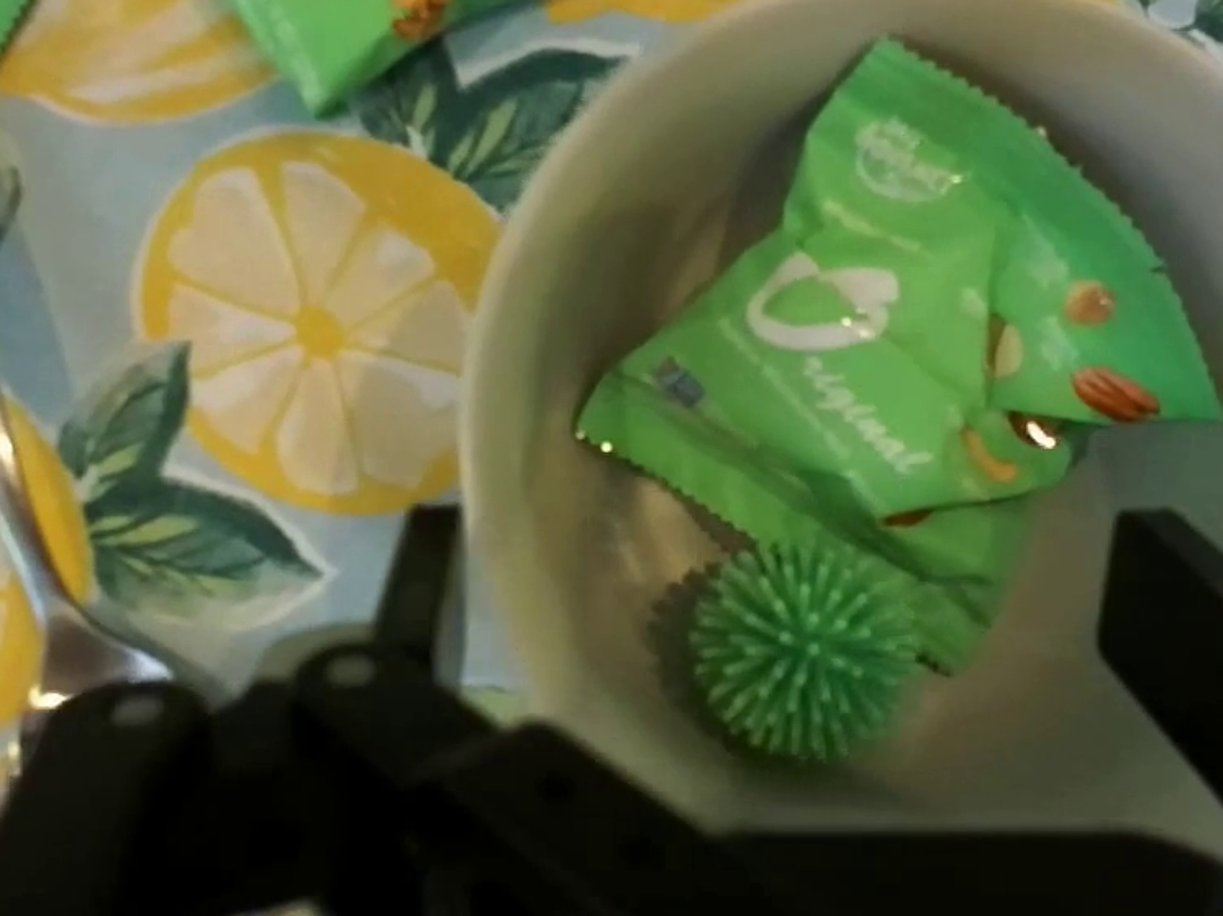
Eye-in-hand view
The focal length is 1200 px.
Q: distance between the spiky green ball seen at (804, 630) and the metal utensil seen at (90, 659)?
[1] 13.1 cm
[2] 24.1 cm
1
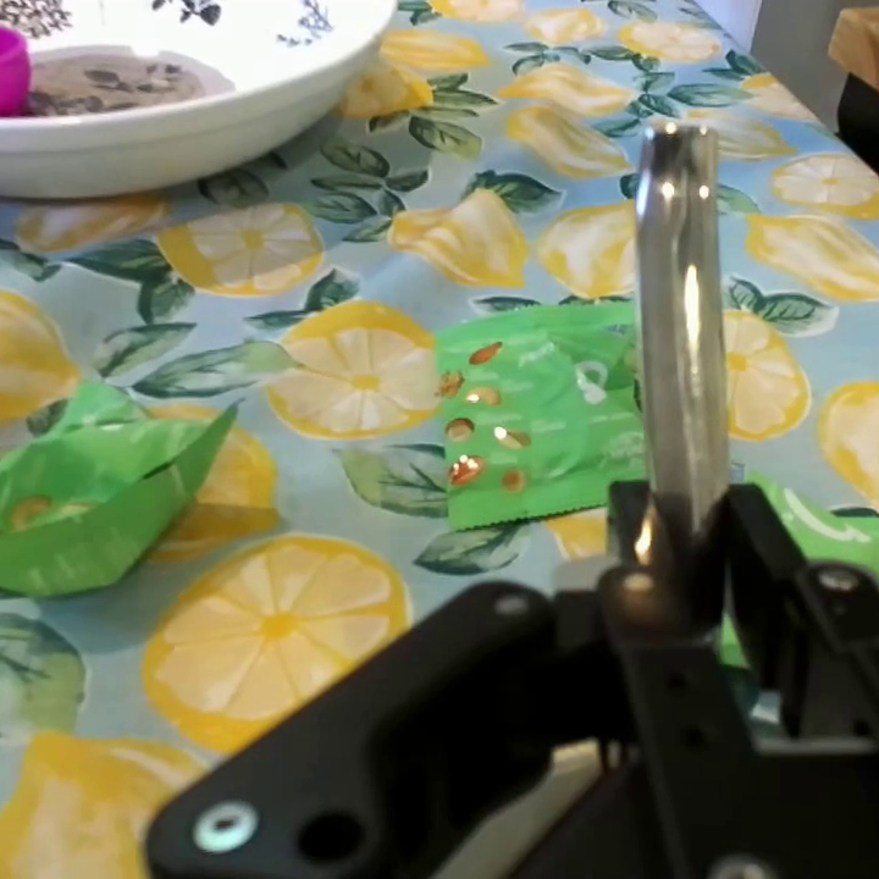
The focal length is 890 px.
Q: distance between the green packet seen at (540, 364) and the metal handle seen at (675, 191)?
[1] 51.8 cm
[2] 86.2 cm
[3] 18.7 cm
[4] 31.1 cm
3
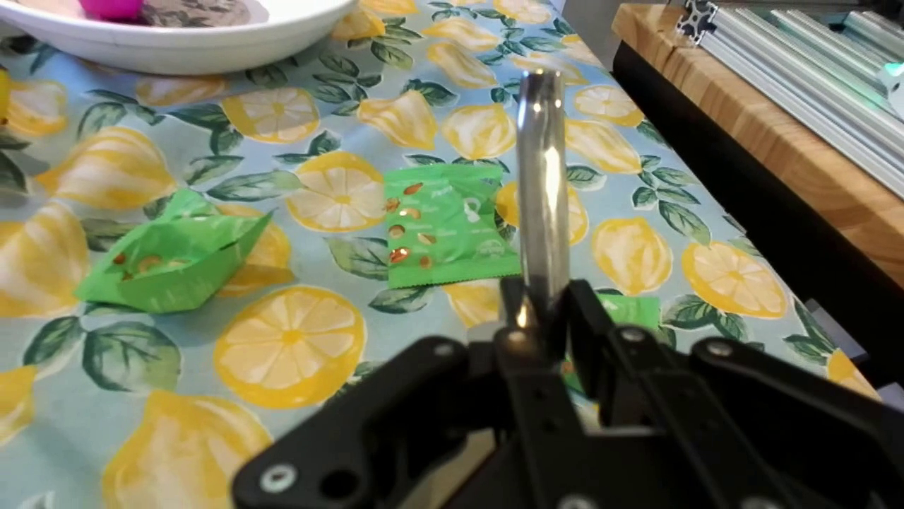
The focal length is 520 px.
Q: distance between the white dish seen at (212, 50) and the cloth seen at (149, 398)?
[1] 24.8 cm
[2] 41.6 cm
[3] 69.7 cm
1
